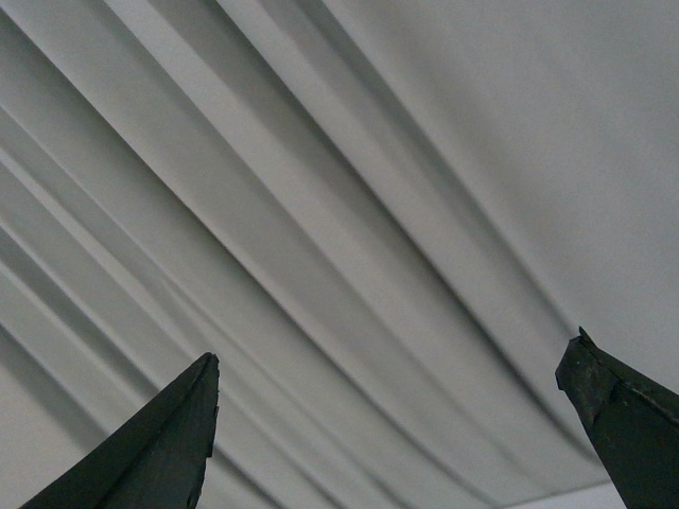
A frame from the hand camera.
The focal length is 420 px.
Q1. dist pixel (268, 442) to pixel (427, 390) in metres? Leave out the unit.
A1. 0.276

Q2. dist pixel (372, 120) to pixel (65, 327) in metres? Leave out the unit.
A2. 0.582

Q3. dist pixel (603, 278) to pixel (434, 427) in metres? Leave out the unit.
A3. 0.252

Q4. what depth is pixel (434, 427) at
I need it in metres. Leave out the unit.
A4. 0.486

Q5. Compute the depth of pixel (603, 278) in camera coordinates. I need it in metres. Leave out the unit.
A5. 0.346

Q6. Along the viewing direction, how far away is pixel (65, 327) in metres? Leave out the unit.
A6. 0.648

